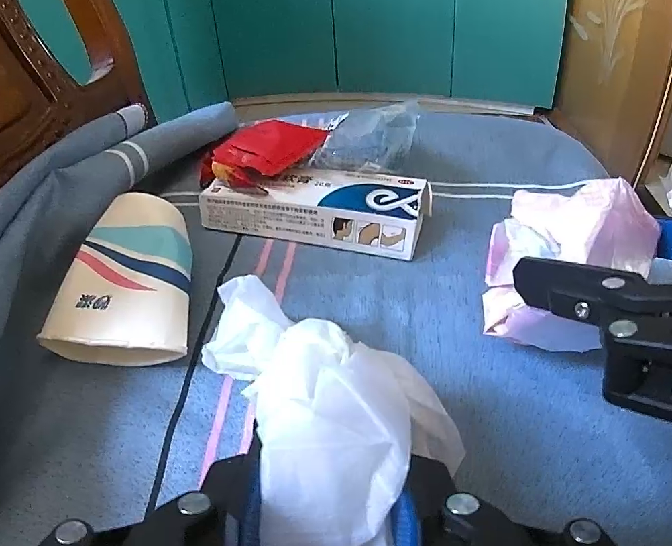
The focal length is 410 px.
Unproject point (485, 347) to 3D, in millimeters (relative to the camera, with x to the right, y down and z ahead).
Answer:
(68, 32, 177)

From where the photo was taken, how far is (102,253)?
0.631 ft

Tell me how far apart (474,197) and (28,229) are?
0.883 feet

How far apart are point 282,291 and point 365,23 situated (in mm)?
1389

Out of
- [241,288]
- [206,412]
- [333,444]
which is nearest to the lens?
[333,444]

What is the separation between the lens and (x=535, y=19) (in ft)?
3.811

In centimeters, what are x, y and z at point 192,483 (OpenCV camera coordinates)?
(-5.6, 8.0, 13.8)

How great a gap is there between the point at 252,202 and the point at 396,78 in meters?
1.387

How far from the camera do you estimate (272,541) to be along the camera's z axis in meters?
0.077

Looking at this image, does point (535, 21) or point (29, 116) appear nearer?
point (29, 116)

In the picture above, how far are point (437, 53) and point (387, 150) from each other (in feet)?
4.421

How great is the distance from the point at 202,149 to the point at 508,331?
0.946 feet

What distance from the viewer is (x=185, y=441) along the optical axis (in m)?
0.152

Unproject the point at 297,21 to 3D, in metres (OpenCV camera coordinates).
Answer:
(-0.128, -0.898, 1.268)

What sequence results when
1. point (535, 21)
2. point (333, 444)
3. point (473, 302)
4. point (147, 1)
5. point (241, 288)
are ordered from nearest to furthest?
point (333, 444) < point (241, 288) < point (473, 302) < point (147, 1) < point (535, 21)

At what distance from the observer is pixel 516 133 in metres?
0.309

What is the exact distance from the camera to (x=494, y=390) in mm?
160

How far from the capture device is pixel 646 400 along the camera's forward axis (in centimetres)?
7.0

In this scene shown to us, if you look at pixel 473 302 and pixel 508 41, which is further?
pixel 508 41

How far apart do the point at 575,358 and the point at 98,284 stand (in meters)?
0.235

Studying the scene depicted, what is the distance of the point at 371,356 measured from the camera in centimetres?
10.6

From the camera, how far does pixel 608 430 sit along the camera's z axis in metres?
0.138

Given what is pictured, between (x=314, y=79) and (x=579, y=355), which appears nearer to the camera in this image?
(x=579, y=355)
